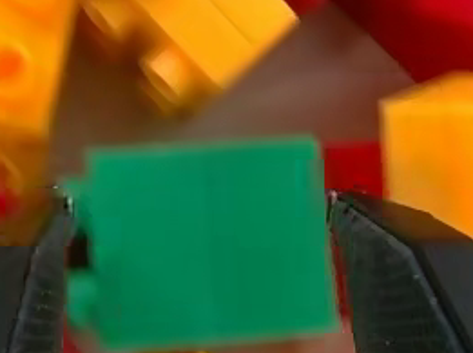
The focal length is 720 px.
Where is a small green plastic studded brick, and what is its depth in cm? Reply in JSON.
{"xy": [205, 232], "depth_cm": 10.6}
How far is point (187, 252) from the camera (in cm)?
10.6
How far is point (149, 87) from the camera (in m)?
0.13
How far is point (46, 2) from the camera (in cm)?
10.8
